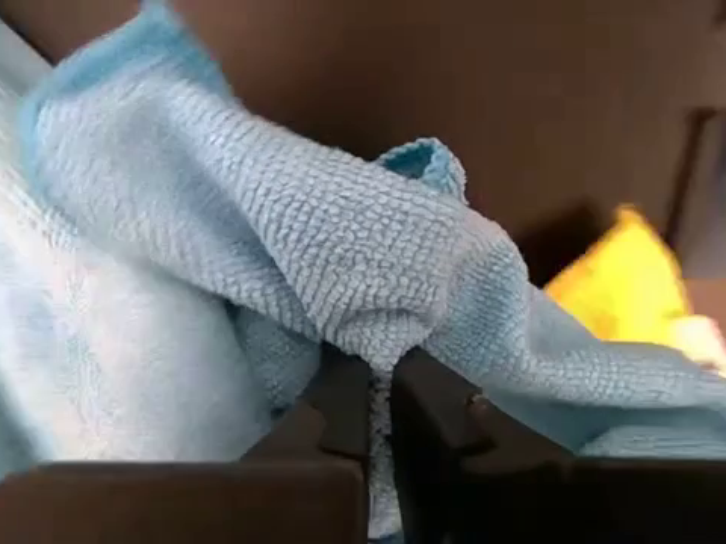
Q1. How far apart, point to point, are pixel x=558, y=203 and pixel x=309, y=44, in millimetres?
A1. 97 mm

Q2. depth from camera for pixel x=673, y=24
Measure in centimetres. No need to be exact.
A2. 16 cm

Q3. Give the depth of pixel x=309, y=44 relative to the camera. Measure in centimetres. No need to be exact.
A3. 14 cm

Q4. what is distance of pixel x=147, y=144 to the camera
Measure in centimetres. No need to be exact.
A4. 10 cm

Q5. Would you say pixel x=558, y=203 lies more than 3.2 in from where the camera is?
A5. yes

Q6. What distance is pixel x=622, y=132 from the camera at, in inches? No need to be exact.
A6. 7 in

